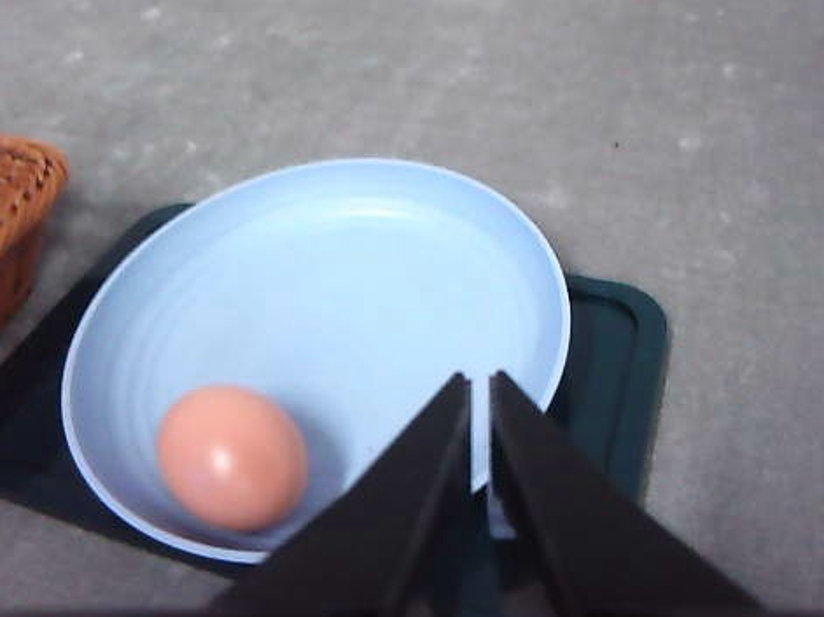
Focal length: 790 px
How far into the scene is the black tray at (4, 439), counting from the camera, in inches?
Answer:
~12.4 in
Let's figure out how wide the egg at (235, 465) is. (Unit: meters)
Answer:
~0.049 m
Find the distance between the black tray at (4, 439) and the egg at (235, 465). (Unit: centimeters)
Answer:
~12.2 cm
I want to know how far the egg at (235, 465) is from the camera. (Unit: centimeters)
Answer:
~25.9 cm
